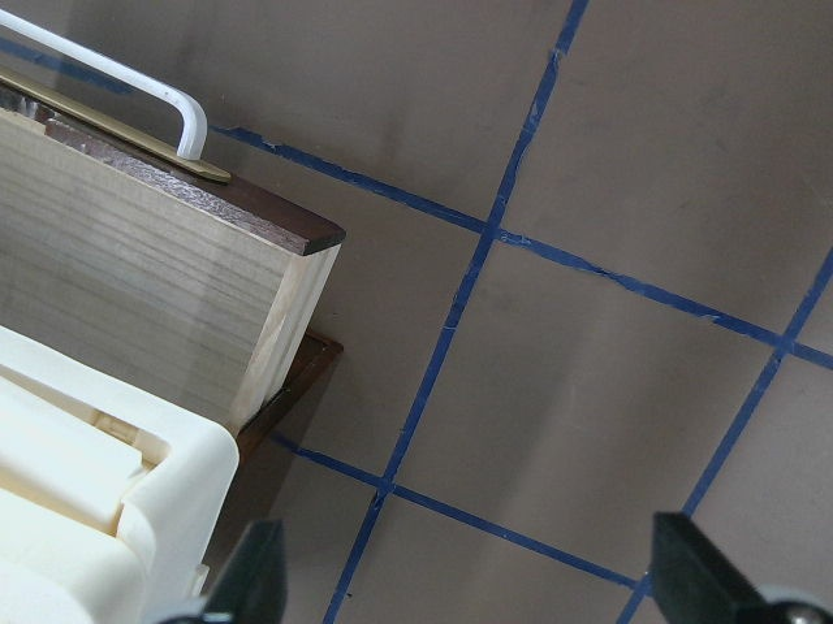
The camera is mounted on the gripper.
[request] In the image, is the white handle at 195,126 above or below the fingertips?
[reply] above
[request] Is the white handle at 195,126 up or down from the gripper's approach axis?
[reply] up
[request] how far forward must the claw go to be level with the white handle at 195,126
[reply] 16.8 cm
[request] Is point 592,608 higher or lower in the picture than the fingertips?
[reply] lower
